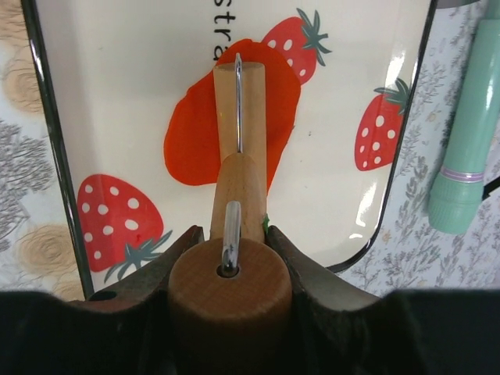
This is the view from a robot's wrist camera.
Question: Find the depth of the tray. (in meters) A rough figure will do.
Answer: 0.19

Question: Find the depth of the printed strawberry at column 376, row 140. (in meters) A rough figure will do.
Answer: 0.30

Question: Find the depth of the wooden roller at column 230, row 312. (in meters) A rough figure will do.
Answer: 0.08

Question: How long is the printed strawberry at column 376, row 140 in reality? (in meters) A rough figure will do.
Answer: 0.07

